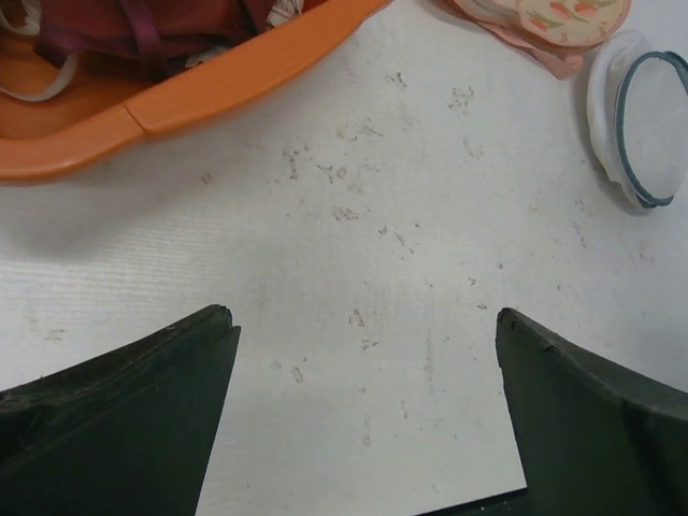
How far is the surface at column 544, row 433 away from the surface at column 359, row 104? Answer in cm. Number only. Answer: 32.2
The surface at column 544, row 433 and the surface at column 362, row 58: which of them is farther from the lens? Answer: surface at column 362, row 58
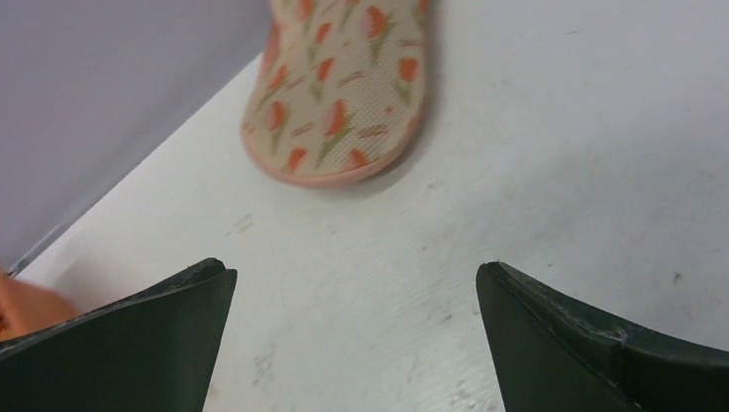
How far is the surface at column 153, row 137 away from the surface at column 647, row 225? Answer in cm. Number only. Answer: 58.7
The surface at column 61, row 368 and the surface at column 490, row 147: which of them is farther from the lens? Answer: surface at column 490, row 147
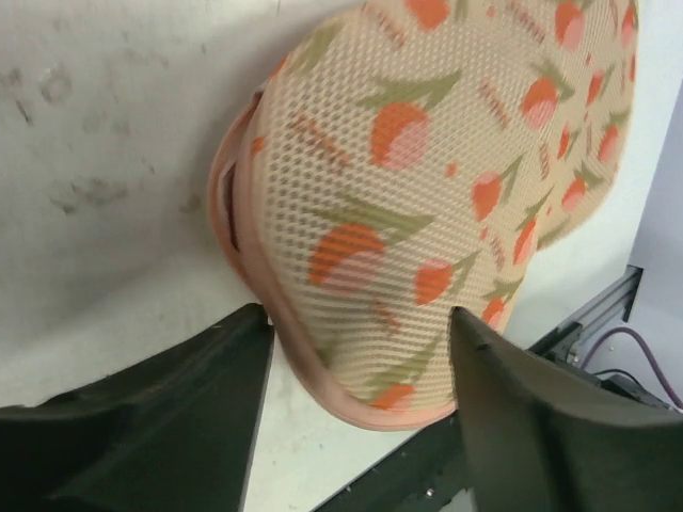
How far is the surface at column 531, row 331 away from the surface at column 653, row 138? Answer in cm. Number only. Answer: 27.9
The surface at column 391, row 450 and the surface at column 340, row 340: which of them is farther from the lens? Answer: surface at column 391, row 450
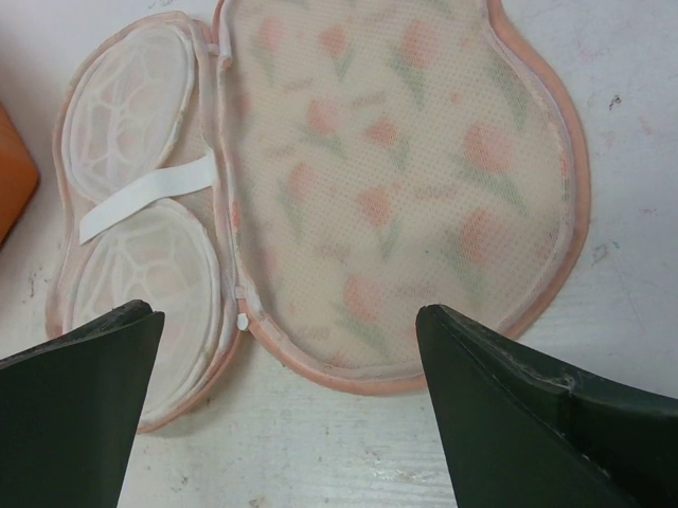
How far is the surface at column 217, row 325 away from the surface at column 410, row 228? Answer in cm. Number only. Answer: 12.3
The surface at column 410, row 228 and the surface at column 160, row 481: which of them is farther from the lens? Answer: surface at column 160, row 481
